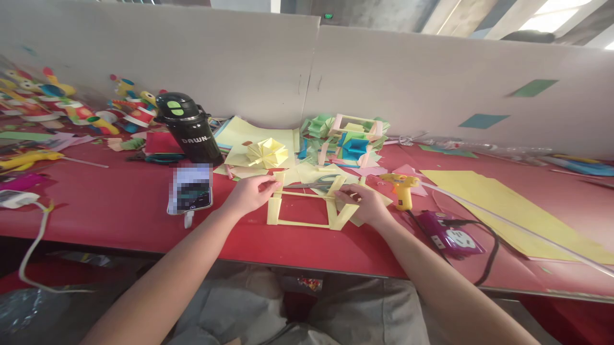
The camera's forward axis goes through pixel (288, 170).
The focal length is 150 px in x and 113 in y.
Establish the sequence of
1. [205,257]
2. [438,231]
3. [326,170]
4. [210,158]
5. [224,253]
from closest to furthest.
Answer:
[205,257] → [224,253] → [438,231] → [210,158] → [326,170]

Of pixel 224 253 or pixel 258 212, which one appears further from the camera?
pixel 258 212

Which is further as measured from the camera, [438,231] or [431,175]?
[431,175]

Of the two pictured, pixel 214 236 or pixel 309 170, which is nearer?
pixel 214 236

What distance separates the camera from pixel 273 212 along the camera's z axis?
27.3 cm

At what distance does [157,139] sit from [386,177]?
0.665 m

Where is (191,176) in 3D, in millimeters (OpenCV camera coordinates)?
(-229, 18, 357)

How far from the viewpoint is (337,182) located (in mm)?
319

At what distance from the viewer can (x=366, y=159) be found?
1.545ft

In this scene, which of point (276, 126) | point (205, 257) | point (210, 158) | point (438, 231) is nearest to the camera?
point (205, 257)

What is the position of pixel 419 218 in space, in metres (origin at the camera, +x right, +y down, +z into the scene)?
(0.285, 0.137, 0.329)

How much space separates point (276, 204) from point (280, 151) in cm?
19.9

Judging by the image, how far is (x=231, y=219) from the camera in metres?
0.257

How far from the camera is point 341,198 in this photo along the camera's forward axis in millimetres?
336

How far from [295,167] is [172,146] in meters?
0.377

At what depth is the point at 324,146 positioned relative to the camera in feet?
1.517

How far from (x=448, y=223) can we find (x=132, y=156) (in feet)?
2.722

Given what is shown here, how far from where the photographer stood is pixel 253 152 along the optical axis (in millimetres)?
415

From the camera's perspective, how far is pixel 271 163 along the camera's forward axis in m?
0.415

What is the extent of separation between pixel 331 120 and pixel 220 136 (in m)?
0.402

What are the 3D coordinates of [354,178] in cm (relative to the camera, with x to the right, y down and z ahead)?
(19.3, 3.0, 43.8)

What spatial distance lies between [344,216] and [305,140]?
0.413 m

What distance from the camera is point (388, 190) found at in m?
0.402
